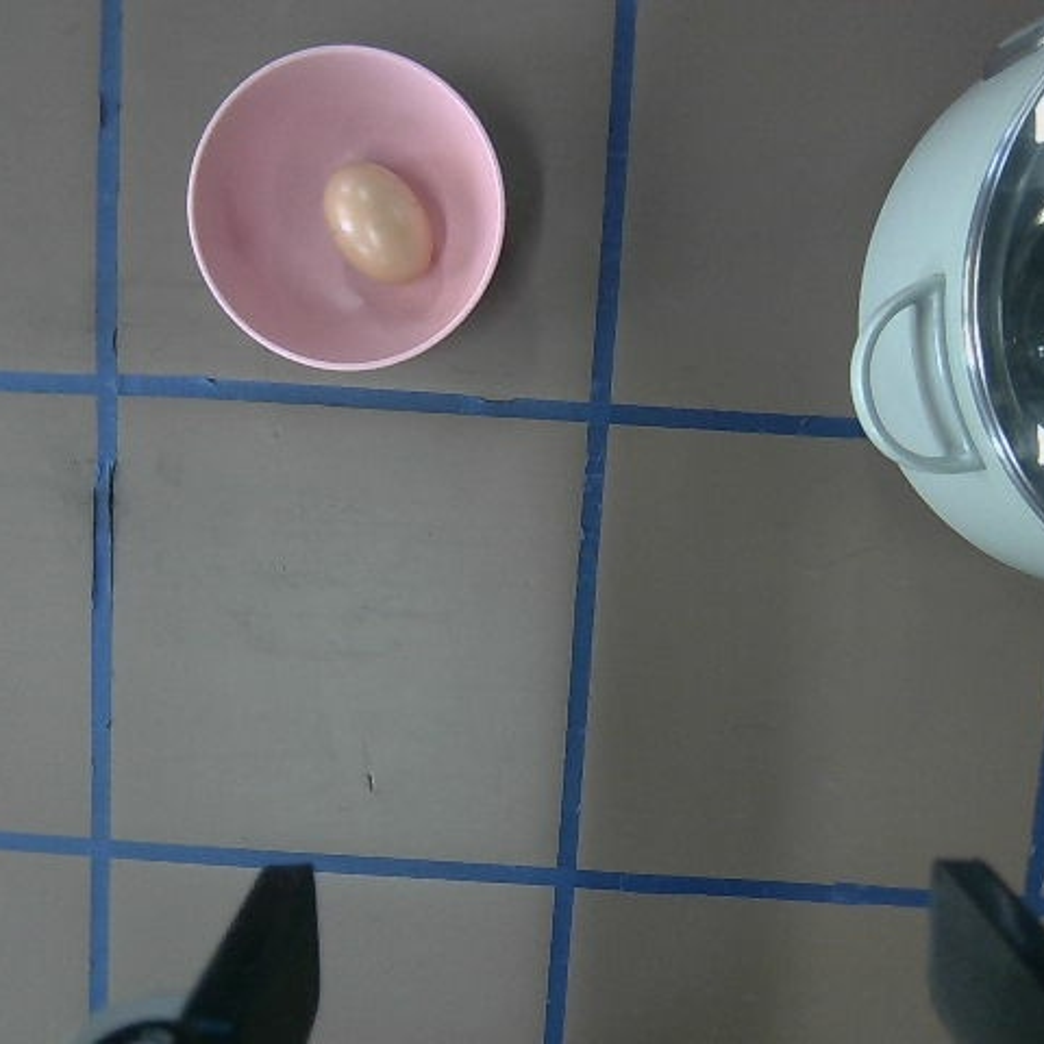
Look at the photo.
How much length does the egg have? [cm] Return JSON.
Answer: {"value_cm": 5.9}
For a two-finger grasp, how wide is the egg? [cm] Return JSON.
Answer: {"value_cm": 4.2}
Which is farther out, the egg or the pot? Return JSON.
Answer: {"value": "egg"}
